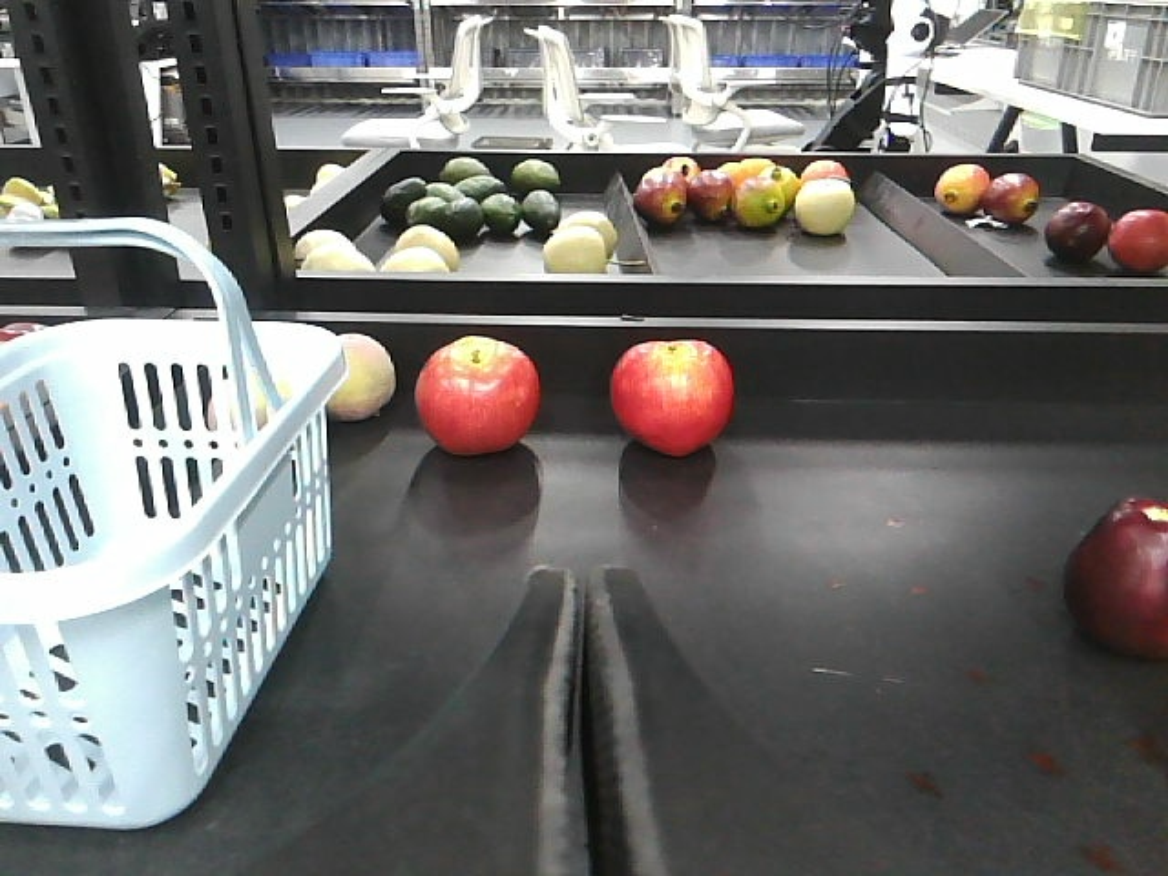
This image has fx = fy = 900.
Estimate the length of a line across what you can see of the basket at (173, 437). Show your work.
Physical size ≈ 25.8 cm
Endpoints: (173, 227), (173, 816)
Size in the image = 816 - 227 = 589 px
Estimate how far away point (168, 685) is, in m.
0.377
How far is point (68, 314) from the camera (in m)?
0.846
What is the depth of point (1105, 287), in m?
0.884
